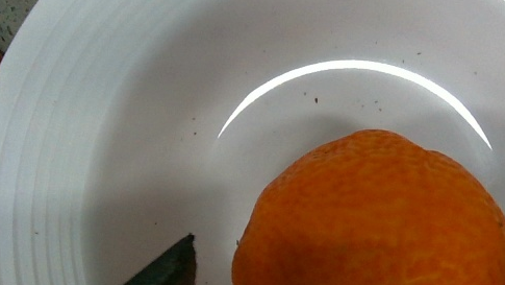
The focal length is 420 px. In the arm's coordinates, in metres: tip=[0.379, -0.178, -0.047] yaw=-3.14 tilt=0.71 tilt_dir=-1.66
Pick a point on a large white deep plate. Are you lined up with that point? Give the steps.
Large white deep plate: at (75, 153)
Going straight down, the gripper lands at: (354, 255)
Gap right in the picture ≈ -0.076 m
Gap up in the picture ≈ 0.026 m
Picture right, in the arm's axes = (cos(yaw), sin(yaw)) = (cos(-3.14), sin(-3.14)) = (-1.000, -0.002)
Picture up, in the arm's axes = (-sin(yaw), cos(yaw)) = (0.002, -1.000)
Move = gap right × picture right + gap up × picture up = -0.076 × (-1.000, -0.002) + 0.026 × (0.002, -1.000) = (0.076, -0.026) m
New position = tip + move = (0.379, -0.178) + (0.076, -0.026) = (0.455, -0.204) m
Length of the move = √(0.076² + (-0.026)²) = 0.080 m
Lined up (within 0.02 m)? 0.080 ≥ 0.02, so no
